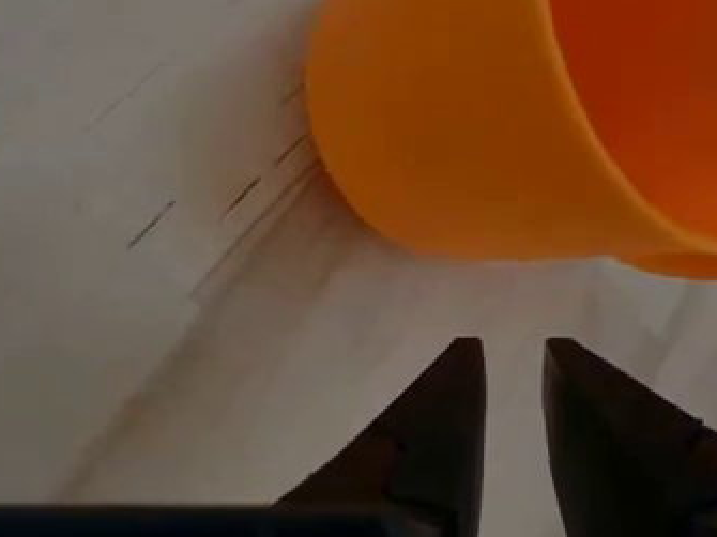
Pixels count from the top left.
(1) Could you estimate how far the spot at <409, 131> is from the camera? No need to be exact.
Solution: about 13 centimeters
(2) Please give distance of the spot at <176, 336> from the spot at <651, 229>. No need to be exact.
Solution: about 10 centimeters
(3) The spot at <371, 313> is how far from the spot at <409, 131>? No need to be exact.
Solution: about 7 centimeters
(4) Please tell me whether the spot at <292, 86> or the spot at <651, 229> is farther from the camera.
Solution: the spot at <292, 86>
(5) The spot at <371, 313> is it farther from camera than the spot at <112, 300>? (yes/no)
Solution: yes
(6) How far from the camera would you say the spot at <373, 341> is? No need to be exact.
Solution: about 18 centimeters
